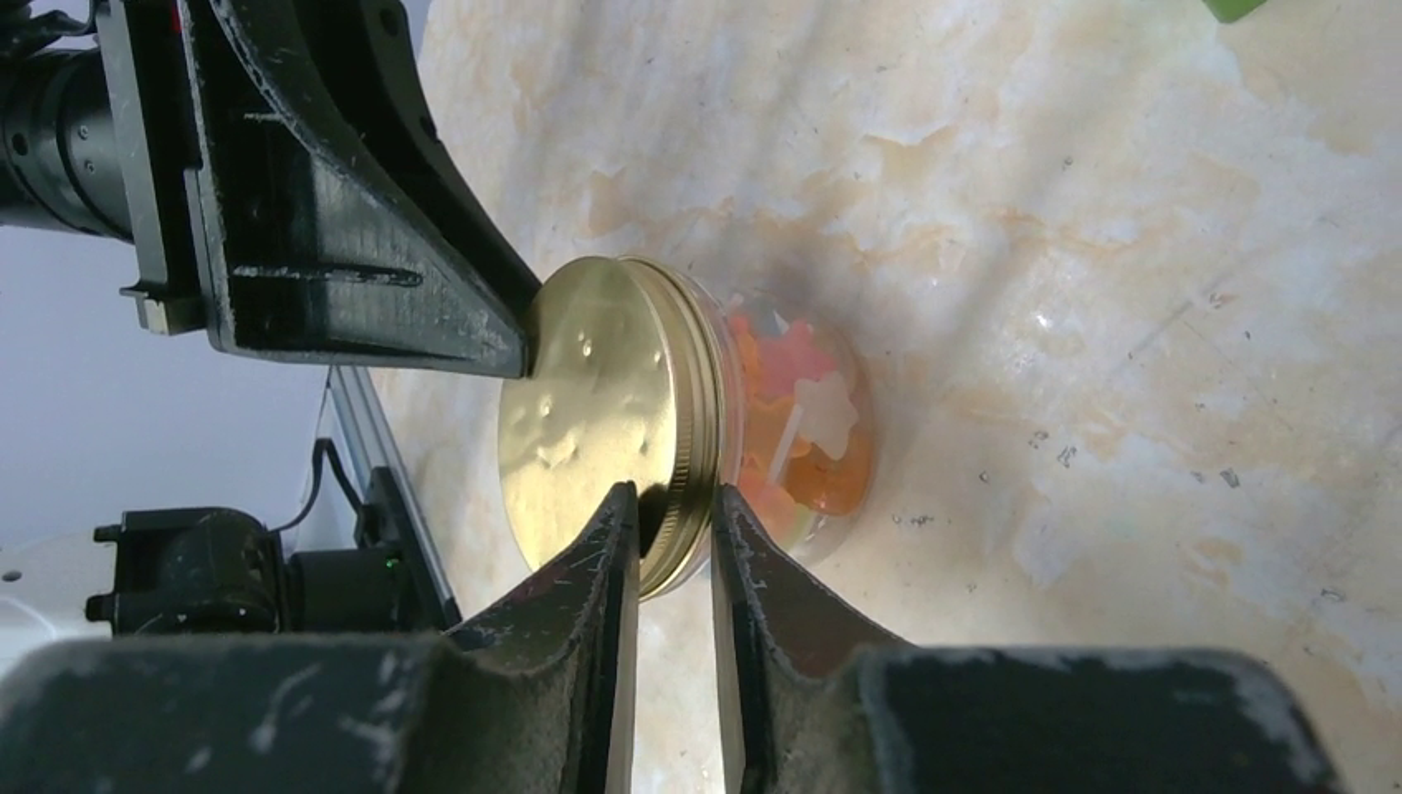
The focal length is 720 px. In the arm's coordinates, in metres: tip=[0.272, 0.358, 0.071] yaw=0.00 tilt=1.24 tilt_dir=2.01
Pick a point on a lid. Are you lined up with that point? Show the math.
Lid: at (610, 414)
Spot straight below the gripper: (682, 500)
Error right in the picture ~ -0.014 m
Error up in the picture ~ 0.019 m
Picture right, in the arm's axes = (cos(yaw), sin(yaw)) = (cos(0.00), sin(0.00)) = (1.000, 0.000)
Picture up, in the arm's axes = (-sin(yaw), cos(yaw)) = (0.000, 1.000)
Move = error right * picture right + error up * picture up = -0.014 * (1.000, 0.000) + 0.019 * (0.000, 1.000) = (-0.014, 0.019) m
Goal = tip + move = (0.272, 0.358) + (-0.014, 0.019) = (0.258, 0.377) m
Distance to move = sqrt((-0.014)**2 + 0.019**2) = 0.024 m
Lined up (within 0.02 m)? 0.024 >= 0.02, so no
